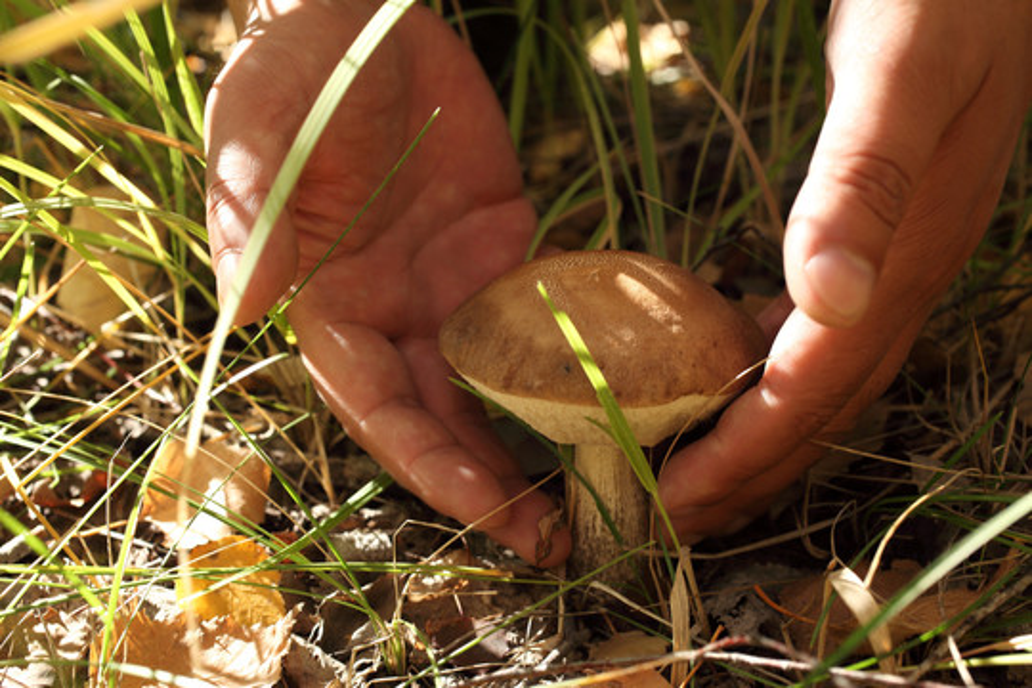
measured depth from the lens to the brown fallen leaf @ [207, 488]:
317 millimetres.
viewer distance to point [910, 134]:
248 millimetres.
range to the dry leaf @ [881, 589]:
294 millimetres.
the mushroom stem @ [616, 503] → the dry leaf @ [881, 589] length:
66 millimetres.
